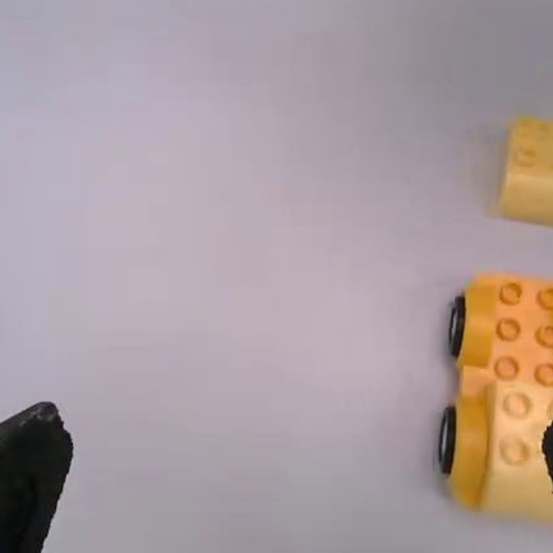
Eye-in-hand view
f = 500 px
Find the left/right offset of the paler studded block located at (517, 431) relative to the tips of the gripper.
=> right 78 millimetres
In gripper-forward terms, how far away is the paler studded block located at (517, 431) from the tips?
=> ~62 millimetres
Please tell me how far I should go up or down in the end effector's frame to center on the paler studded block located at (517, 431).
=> down 65 millimetres
